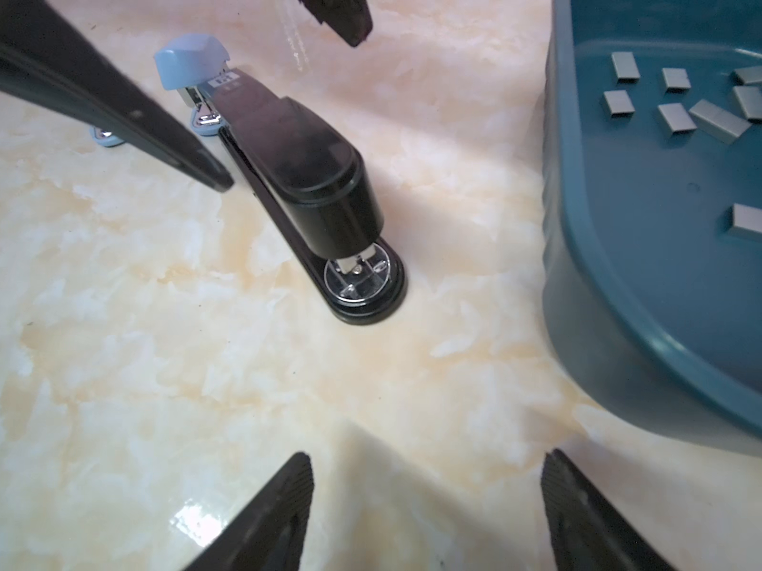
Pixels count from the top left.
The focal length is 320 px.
Would a left-to-right scan of this photo reach the black stapler near (x=311, y=172) before the staples near (x=721, y=122)? Answer: Yes
For someone looking through this camera's viewfinder, is the staples near (x=721, y=122) on their left or right? Answer: Right
Using a heat-style depth colormap where near is light and far is dark, would the black stapler near (x=311, y=172) or the staples near (x=721, y=122) be the lighter patch? Answer the black stapler near (x=311, y=172) or the staples near (x=721, y=122). Answer: The black stapler
